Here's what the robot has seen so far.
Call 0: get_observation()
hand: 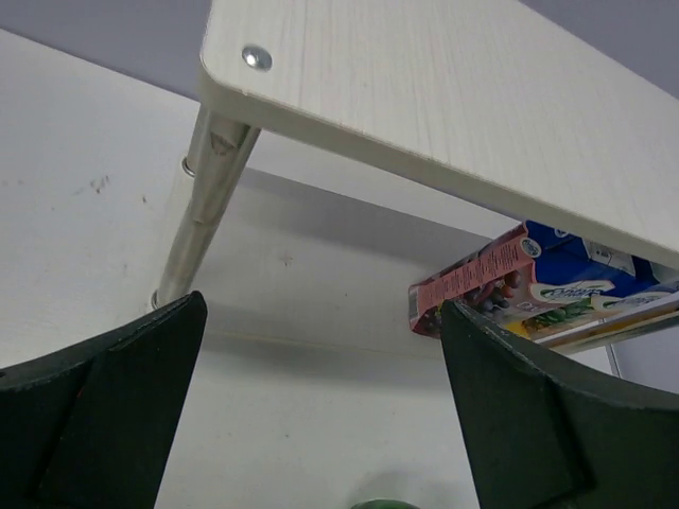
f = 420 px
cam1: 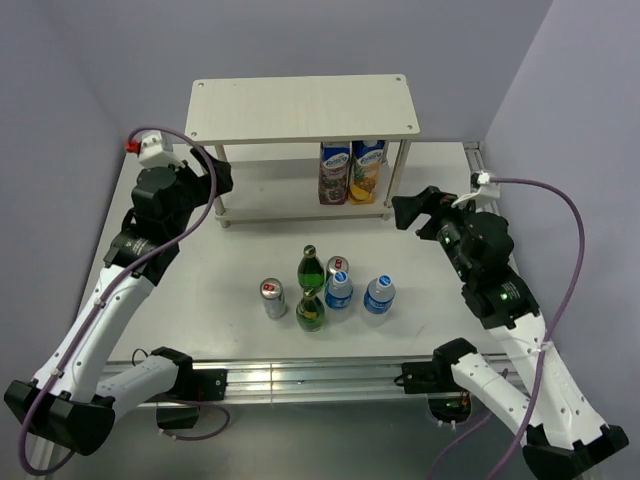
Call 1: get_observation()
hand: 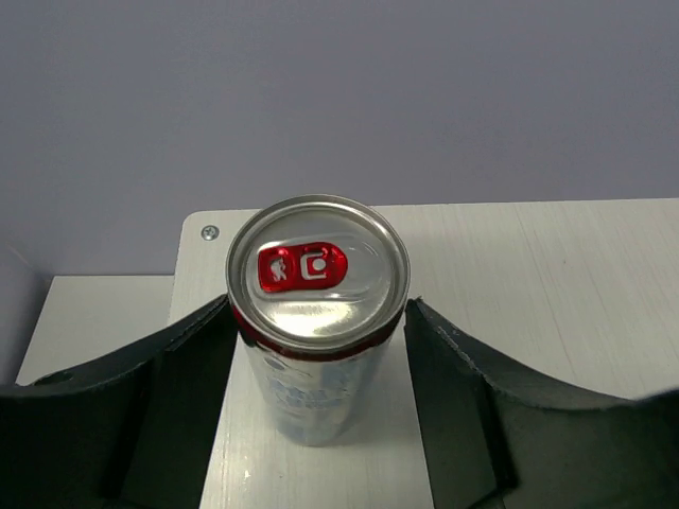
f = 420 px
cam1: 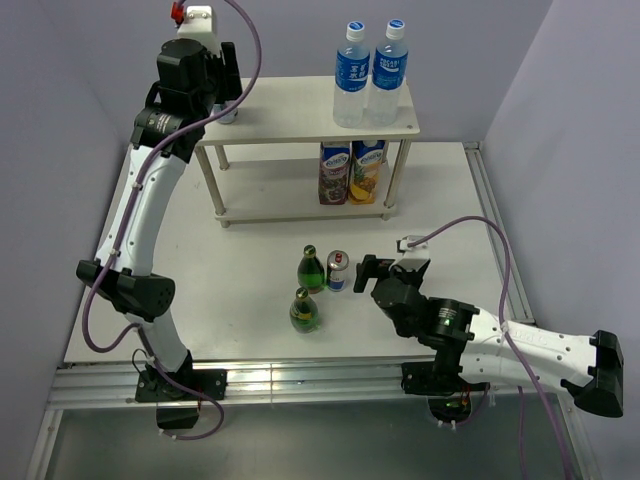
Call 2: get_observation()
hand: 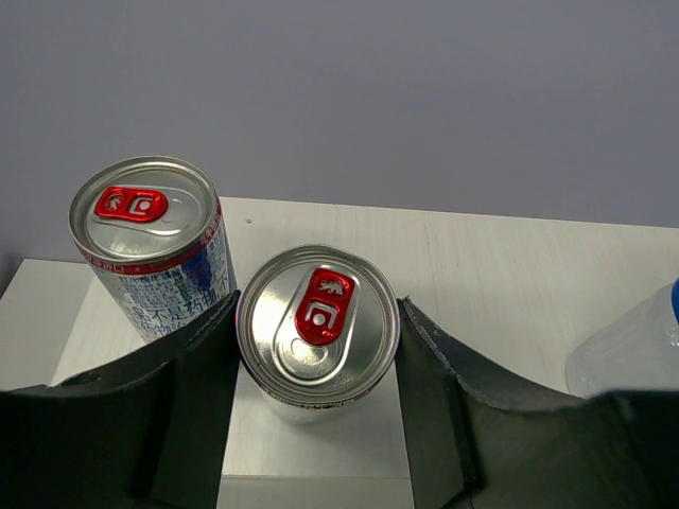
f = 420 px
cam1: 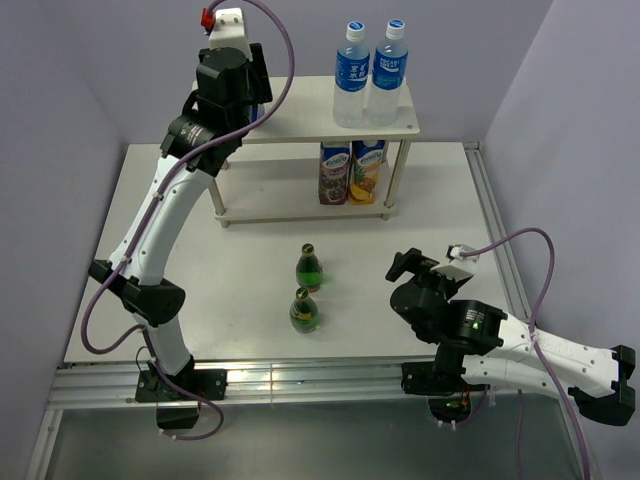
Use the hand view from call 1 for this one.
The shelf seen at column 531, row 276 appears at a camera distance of 0.27 m.
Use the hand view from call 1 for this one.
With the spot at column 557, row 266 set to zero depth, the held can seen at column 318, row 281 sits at -0.16 m.
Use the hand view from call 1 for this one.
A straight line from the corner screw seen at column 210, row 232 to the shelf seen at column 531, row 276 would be 0.22 m long.
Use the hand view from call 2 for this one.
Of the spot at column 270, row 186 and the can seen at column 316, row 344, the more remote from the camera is the spot at column 270, row 186.
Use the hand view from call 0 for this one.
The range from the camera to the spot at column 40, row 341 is 0.38 m.
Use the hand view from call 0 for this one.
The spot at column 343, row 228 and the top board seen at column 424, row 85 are 0.31 m apart.
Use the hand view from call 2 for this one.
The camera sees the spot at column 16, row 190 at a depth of 0.54 m.
